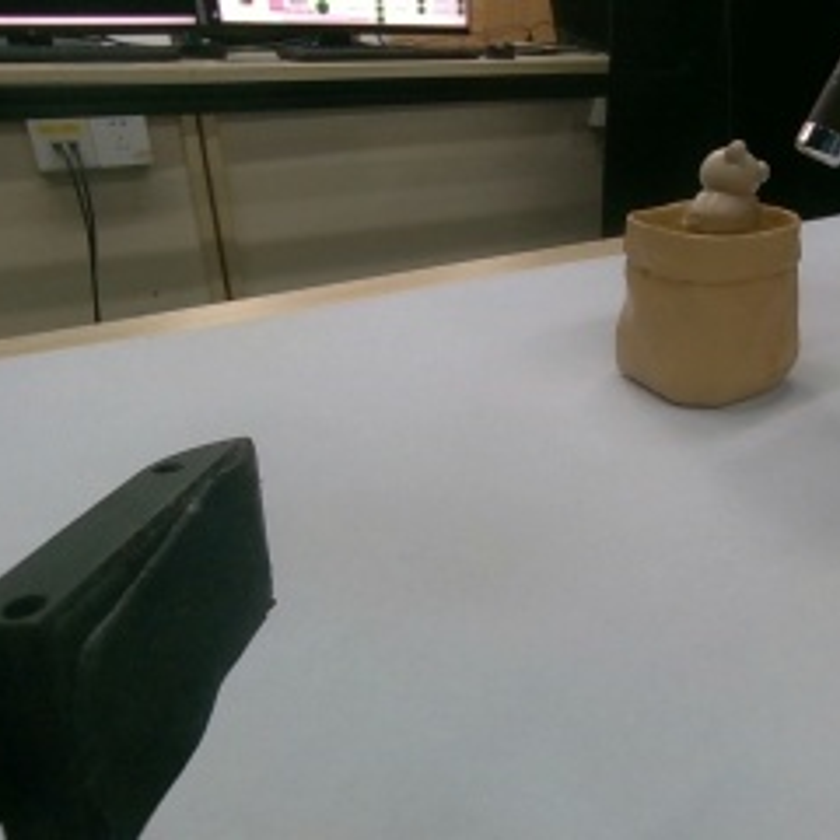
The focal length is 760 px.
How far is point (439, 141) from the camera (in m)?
1.531
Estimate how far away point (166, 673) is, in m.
0.068
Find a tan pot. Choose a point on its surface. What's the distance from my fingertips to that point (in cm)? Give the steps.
Where the fingertips would meet: pixel (601, 471), depth ≈ 11.4 cm
Tan pot: pixel (708, 323), depth ≈ 31.6 cm
Ahead = object depth - fingertip depth = 31.6 - 11.4 = 20.2 cm
Right of the fingertips ≈ 6.2 cm
Down from the fingertips ≈ -4.8 cm
Total distance = √(ahead² + right² + down²) = √(20.2² + 6.2² + (-4.8)²) = 21.7 cm
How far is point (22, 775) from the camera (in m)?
0.057
